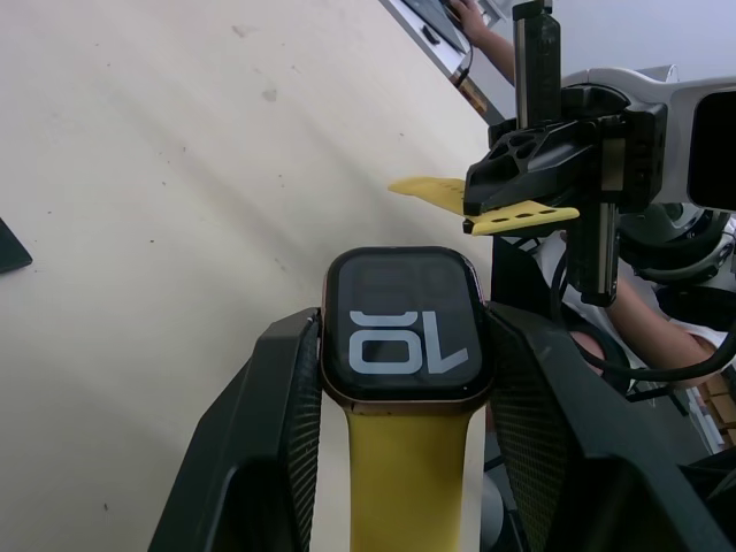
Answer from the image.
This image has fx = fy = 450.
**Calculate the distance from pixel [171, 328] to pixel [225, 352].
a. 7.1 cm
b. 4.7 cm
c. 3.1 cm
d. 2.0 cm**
d

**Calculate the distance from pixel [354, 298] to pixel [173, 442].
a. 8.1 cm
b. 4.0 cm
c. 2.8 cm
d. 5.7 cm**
a

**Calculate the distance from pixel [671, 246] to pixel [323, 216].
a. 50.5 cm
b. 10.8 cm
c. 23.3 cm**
c

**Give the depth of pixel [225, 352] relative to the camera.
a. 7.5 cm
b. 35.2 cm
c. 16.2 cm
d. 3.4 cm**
c

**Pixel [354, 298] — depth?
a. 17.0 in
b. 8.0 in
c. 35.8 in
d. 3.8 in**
d

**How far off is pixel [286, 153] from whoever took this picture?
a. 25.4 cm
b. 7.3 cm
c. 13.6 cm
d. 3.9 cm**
a

